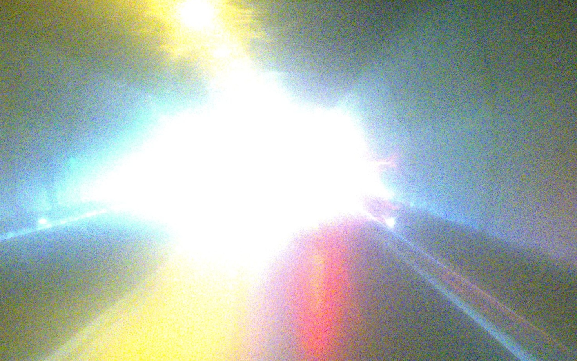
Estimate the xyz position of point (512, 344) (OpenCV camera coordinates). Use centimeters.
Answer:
(181, 132, 1086)

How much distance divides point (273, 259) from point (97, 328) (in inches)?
532

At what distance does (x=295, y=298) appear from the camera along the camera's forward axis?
25423mm

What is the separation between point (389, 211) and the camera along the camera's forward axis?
25448mm

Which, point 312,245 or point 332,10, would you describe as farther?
point 332,10

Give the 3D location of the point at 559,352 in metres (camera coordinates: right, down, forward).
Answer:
(2.01, 1.27, 9.93)

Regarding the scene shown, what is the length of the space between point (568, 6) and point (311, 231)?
968 centimetres

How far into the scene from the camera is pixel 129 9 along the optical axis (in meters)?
32.1

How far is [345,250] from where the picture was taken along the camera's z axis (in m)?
25.6

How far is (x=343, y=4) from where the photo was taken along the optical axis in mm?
32125

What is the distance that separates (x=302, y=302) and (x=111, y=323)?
43.2 ft

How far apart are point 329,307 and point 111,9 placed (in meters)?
10.4

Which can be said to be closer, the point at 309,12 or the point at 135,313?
the point at 135,313

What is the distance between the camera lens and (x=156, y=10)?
32.0 meters

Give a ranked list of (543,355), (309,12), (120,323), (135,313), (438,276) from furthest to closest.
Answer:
(309,12), (438,276), (135,313), (120,323), (543,355)

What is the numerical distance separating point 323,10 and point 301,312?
375 inches

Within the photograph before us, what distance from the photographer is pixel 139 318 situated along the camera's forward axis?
12977 millimetres

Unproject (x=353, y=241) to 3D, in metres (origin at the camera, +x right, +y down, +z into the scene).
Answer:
(1.24, 1.16, 25.58)

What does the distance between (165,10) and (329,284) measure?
961 centimetres

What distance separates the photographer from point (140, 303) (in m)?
13.9

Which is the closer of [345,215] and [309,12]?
[345,215]

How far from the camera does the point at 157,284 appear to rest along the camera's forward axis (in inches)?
641

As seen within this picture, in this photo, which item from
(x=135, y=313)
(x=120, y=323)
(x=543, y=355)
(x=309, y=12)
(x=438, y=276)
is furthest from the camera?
(x=309, y=12)
